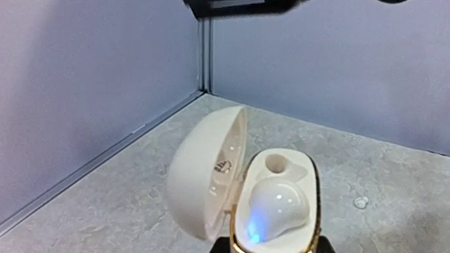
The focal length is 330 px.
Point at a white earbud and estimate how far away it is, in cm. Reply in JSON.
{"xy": [280, 206], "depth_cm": 7.3}
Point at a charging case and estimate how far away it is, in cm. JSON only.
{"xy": [210, 183], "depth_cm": 7.4}
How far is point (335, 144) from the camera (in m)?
0.72
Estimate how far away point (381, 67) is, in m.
0.76
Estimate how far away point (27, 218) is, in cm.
42.2
